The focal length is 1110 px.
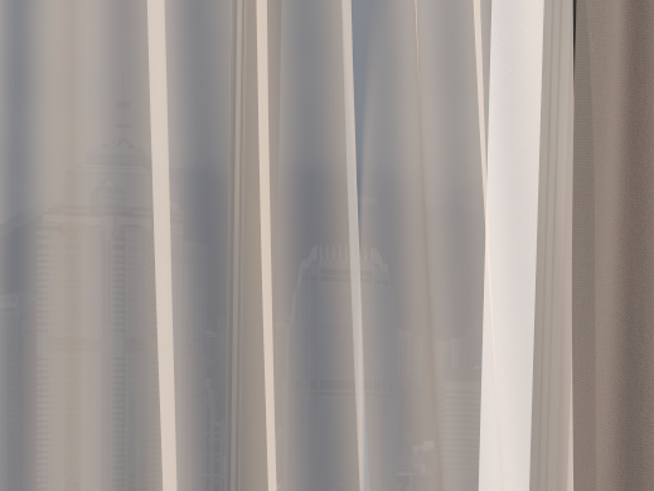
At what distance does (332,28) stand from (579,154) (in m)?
0.68

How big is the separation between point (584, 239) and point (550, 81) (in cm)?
33

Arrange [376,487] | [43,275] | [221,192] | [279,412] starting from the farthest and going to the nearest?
1. [376,487]
2. [279,412]
3. [221,192]
4. [43,275]

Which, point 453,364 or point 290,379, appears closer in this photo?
point 290,379

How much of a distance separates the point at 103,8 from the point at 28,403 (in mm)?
551

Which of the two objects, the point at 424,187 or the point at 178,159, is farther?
the point at 424,187

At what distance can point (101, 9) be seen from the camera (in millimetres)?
1601

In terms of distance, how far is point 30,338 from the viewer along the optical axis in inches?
60.4

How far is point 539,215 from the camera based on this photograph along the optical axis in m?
2.18

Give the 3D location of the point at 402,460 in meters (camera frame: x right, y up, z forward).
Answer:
(0.14, -0.39, 1.98)

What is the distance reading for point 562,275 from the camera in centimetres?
225

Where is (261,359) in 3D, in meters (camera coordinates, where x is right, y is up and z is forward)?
(-0.10, -0.17, 1.72)

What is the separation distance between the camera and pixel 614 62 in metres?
2.30

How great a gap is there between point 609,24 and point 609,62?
76 mm

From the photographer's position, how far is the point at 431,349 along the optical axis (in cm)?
201

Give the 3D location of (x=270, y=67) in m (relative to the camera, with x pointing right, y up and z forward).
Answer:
(-0.09, 0.29, 1.84)

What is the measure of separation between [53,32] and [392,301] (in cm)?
74

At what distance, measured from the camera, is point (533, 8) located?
2136mm

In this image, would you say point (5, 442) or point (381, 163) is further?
point (381, 163)

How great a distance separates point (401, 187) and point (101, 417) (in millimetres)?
653

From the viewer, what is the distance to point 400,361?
196cm

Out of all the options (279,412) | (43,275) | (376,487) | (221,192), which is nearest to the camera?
(43,275)

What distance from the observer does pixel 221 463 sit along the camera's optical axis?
1728 millimetres
